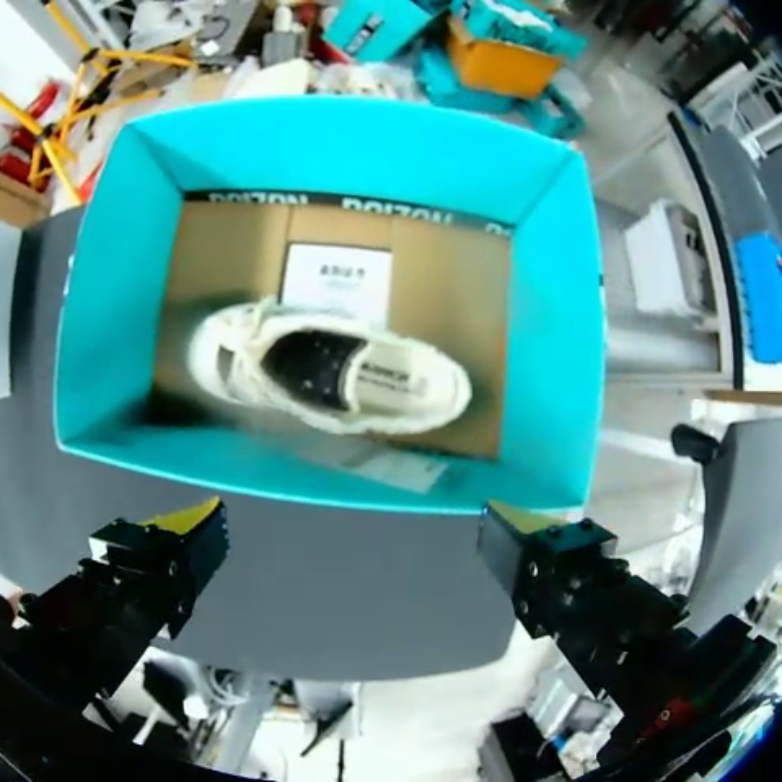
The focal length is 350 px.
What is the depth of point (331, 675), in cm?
35.1
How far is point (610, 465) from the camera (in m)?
0.356
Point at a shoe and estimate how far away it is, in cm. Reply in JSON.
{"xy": [346, 375], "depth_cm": 28.3}
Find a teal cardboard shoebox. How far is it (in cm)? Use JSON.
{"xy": [399, 153], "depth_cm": 25.0}
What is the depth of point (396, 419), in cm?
29.4
